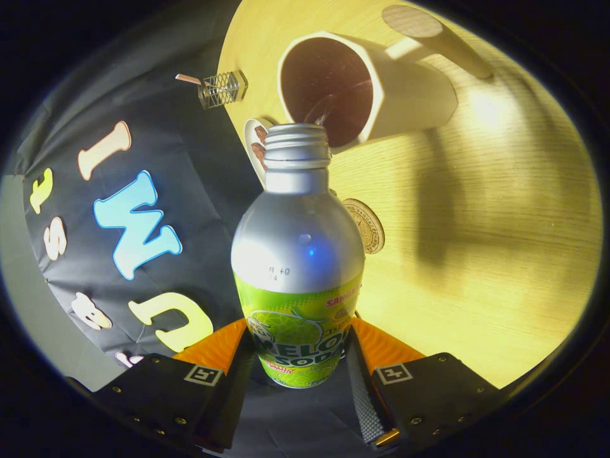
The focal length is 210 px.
[request] depth from camera for the round coaster at (x=366, y=223)
[reply] 31.0 cm
[request] Depth of the small white dish at (x=255, y=143) from the viewer?
[reply] 47.8 cm
[request] What's the as-the-crow-flies distance from the small white dish at (x=255, y=143) to the silver bottle at (x=297, y=242)?
[reply] 49.4 cm
